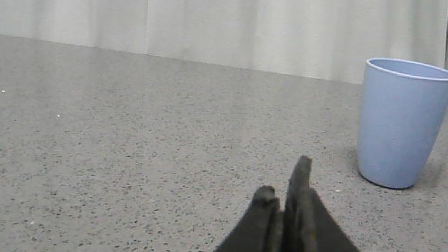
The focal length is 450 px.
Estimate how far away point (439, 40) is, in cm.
76.7
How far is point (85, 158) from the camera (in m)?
0.375
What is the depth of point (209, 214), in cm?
31.9
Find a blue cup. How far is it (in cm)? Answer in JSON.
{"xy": [406, 93], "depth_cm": 36.3}
